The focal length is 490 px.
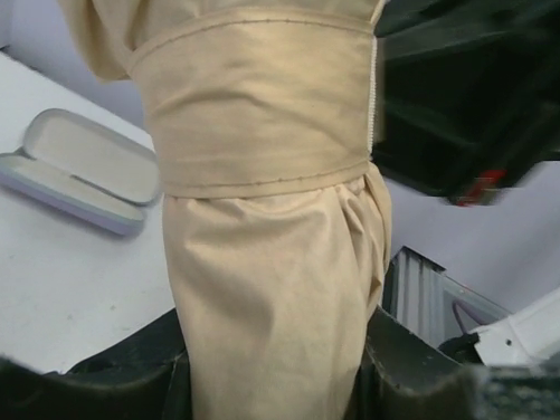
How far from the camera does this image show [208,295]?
0.261ft

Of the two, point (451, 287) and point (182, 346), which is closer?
point (182, 346)

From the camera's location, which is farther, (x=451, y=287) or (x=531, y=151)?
(x=451, y=287)

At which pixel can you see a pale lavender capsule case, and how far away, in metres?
(78, 168), 0.658 metres

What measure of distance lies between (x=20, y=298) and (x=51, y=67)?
456mm

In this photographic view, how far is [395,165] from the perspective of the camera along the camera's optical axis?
173mm

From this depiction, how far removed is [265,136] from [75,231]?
1.889 feet

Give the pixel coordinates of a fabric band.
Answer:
(256,102)

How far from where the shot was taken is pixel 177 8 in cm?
8.4

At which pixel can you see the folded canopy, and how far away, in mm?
(267, 226), 79 mm

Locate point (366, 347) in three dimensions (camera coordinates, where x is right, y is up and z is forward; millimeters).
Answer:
(15, -24, 81)

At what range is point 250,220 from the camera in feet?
0.262

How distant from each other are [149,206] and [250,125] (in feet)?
2.042

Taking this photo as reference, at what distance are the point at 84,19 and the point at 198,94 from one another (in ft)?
0.112

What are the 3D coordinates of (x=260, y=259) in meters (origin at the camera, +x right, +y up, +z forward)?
(-0.003, -0.008, 0.078)

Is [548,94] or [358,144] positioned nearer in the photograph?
[358,144]

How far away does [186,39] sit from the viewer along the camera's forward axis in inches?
3.31

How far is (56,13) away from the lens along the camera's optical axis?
0.762 metres

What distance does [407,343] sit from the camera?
84mm

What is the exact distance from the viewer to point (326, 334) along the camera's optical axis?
0.075m
